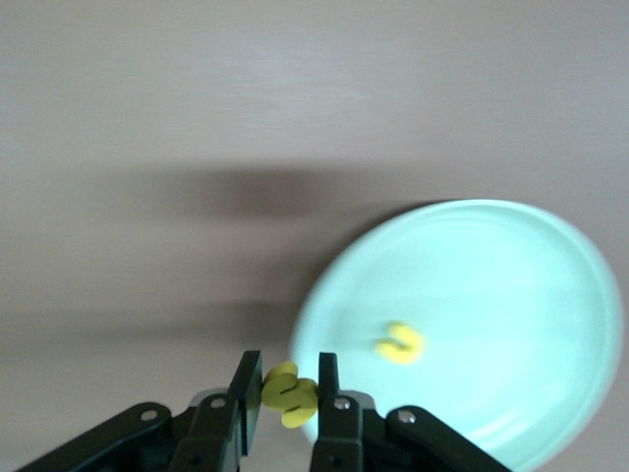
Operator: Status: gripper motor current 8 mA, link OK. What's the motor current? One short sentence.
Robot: The gripper motor current is 8 mA.
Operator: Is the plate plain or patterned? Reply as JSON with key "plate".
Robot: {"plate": "plain"}
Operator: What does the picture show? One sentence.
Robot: A black gripper holds a yellow piece beside a pale turquoise plate with another yellow piece on it, all on a greyish surface.
Operator: what's the real distance the green plate at [491, 276] to point [511, 170]
Report lengths in mm. A rough figure will do. Just the number.
Robot: 66
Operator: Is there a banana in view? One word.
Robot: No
